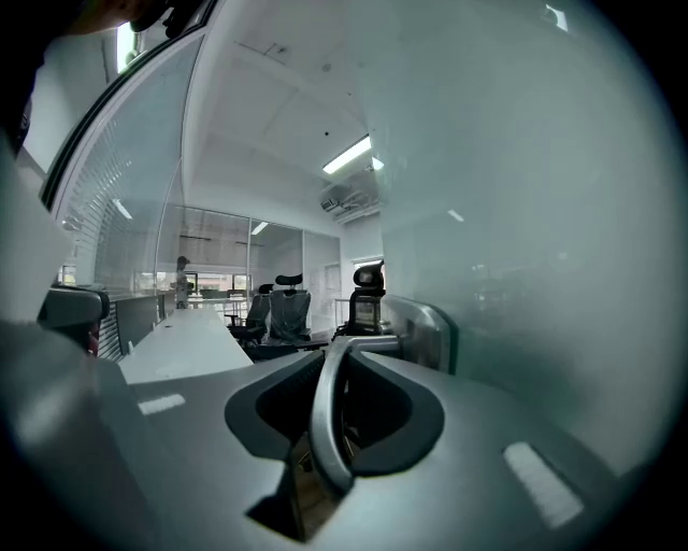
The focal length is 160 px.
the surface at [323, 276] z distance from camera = 4.1m.
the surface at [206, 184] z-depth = 2.3m.
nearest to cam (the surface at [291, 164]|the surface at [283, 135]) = The surface at [283, 135].
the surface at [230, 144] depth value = 2.3m.
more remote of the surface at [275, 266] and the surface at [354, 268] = The surface at [354, 268].
